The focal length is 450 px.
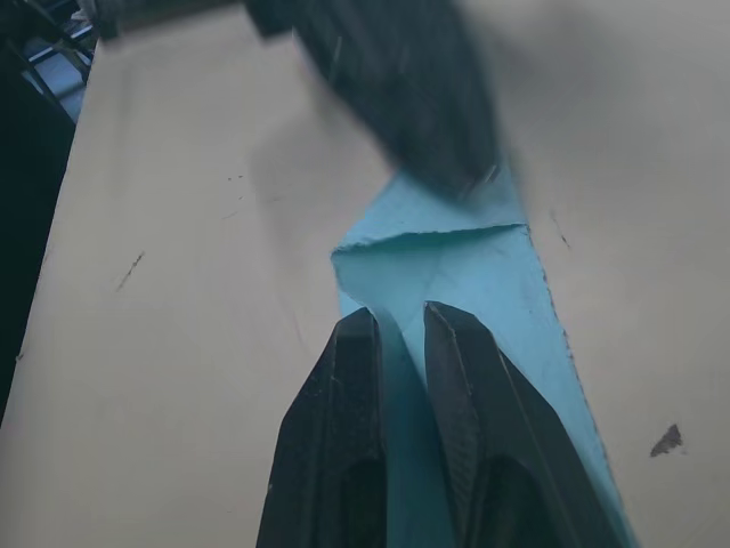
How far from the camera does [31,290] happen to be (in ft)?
0.555

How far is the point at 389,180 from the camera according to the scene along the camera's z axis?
130 mm

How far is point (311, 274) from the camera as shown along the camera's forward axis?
0.124m

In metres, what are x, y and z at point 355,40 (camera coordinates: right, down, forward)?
(-0.002, -0.049, 0.095)

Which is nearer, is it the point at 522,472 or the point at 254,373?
the point at 522,472

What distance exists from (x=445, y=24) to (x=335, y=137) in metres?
0.060

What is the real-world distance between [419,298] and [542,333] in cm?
2.9

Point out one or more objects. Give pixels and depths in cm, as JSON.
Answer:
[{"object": "paper", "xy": [455, 274], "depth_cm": 10.8}]

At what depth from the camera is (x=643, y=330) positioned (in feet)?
0.304

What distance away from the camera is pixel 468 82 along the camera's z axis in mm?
97

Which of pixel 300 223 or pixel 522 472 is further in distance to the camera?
pixel 300 223

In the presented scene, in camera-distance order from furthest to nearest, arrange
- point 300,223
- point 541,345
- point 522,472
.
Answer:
point 300,223
point 541,345
point 522,472

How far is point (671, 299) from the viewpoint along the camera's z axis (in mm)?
94

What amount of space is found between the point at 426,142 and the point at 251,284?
0.066 meters

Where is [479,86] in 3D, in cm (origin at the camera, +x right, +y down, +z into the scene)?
(2.5, -4.1, 9.8)

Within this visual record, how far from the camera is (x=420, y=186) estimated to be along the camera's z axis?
0.407 feet

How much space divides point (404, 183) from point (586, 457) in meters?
0.080

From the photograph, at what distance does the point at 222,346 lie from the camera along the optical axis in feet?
0.404
